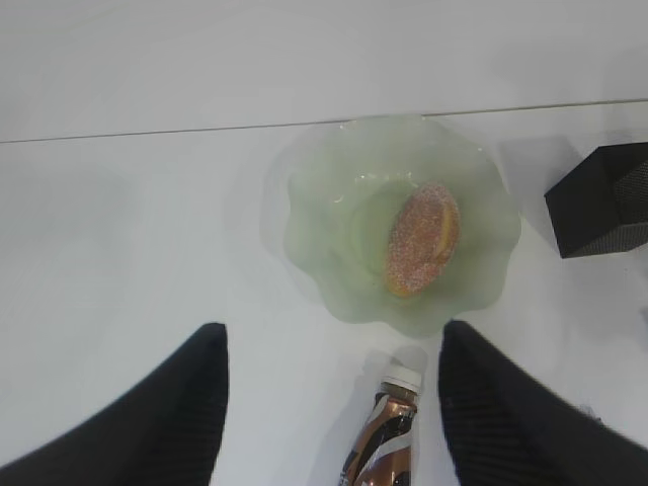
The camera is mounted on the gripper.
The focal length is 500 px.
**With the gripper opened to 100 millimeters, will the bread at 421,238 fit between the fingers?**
Yes

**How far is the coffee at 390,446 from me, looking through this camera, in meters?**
Roughly 0.406 meters

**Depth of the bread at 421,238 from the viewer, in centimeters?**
Roughly 44.7 centimeters

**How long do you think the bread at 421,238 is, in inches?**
Roughly 4.6 inches

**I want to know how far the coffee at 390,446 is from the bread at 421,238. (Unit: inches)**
Roughly 6.9 inches

